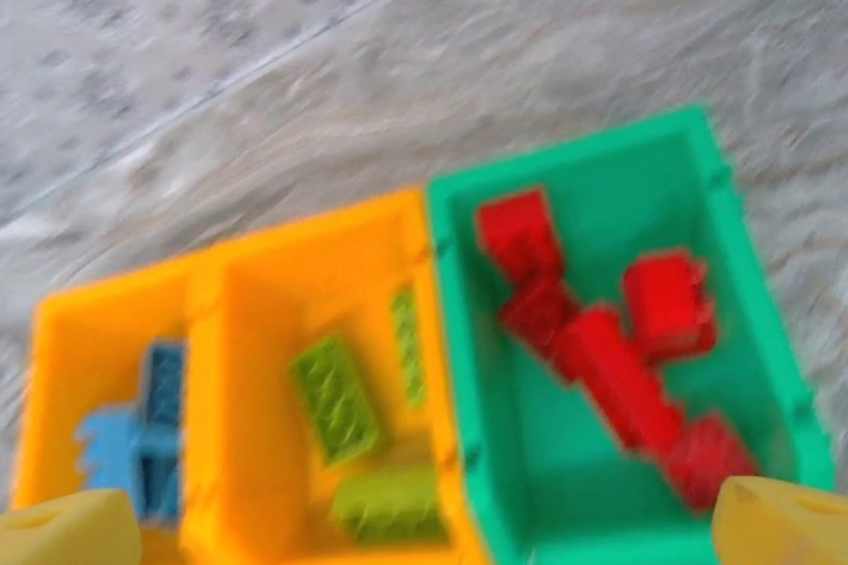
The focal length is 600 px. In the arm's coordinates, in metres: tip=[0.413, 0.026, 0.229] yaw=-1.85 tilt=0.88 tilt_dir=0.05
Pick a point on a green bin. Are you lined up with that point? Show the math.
Green bin: pixel (601, 559)
Going straight down, the gripper lands at: (593, 512)
Error right in the picture ≈ 0.006 m
Error up in the picture ≈ -0.017 m
Picture right, in the arm's axes = (cos(yaw), sin(yaw)) = (cos(-1.85), sin(-1.85)) = (-0.276, -0.961)
Picture up, in the arm's axes = (-sin(yaw), cos(yaw)) = (0.961, -0.276)
Move = error right × picture right + error up × picture up = 0.006 × (-0.276, -0.961) + (-0.017) × (0.961, -0.276) = (-0.018, -0.001) m
Goal = tip + move = (0.413, 0.026) + (-0.018, -0.001) = (0.395, 0.025) m
Length of the move = √((-0.018)² + (-0.001)²) = 0.018 m
Lined up (within 0.02 m)? 0.018 < 0.02, so yes
